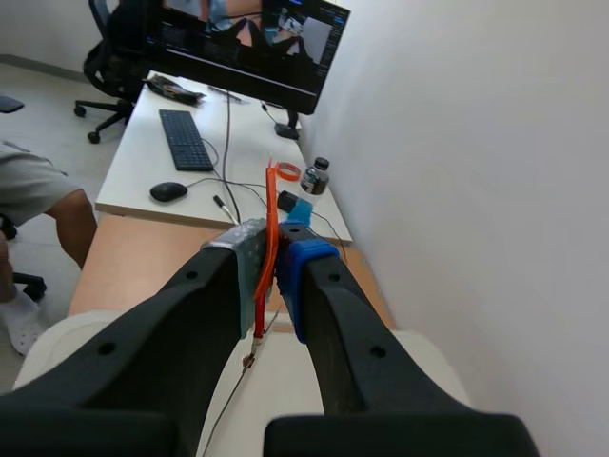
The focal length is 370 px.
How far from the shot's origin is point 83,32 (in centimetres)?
253.1

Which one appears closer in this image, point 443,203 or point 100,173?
point 443,203

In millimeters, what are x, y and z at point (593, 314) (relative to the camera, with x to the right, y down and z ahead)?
(398, 124, 516)

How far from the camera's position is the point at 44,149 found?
2.014m

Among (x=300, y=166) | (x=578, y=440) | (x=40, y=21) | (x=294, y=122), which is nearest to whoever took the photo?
(x=578, y=440)

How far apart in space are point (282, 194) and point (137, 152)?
0.441m

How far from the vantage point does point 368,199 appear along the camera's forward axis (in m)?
1.106

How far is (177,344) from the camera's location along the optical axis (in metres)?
0.076

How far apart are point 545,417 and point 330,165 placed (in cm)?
100.6

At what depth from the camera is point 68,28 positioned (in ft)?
8.196

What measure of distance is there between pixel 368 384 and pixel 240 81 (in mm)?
1307

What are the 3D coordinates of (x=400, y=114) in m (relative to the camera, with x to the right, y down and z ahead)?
(0.244, -0.303, 1.009)

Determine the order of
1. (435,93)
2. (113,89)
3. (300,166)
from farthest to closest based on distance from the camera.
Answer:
(113,89) → (300,166) → (435,93)

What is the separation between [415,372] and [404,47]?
1.128 m

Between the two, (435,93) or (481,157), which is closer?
(481,157)

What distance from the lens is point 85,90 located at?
2.695 meters

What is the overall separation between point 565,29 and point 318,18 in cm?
76.5

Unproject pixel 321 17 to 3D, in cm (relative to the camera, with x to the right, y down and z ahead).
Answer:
(3.5, -66.2, 117.1)

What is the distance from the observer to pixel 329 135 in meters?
1.416

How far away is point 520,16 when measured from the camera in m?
0.692

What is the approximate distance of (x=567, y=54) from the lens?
0.599 metres

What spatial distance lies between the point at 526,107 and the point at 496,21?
219 millimetres

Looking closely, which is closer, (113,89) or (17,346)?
(17,346)
